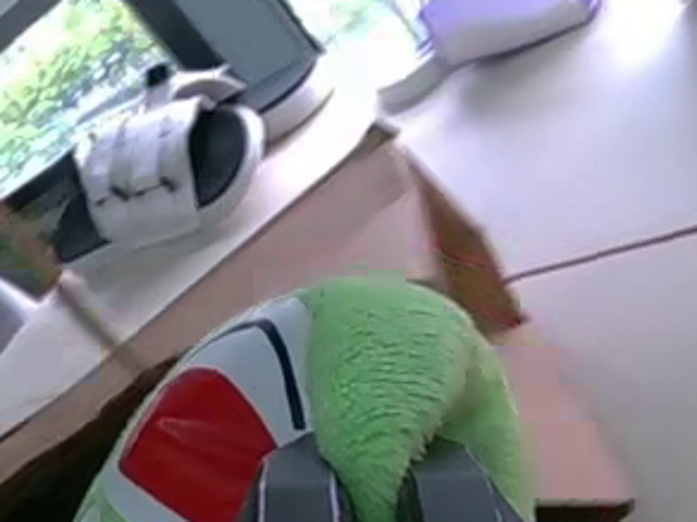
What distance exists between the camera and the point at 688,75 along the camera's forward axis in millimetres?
420

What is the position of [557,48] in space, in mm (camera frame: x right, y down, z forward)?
(113, -114, 539)

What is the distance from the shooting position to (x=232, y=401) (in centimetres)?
12.5

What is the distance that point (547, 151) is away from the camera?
1.483 ft

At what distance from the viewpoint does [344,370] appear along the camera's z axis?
10.8cm

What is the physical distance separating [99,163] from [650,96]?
1.386 feet

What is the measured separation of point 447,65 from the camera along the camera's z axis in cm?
62.3

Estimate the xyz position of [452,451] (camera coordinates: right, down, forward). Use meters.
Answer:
(0.010, 0.019, 0.091)

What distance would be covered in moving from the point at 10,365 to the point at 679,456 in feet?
1.96

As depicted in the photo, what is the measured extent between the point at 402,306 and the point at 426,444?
0.03m

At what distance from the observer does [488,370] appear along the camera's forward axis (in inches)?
4.64

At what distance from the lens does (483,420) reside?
0.11 m

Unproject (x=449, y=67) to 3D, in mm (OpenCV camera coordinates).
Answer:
(63, -120, 621)

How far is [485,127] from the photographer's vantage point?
51.9cm

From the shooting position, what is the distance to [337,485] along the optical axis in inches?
3.20
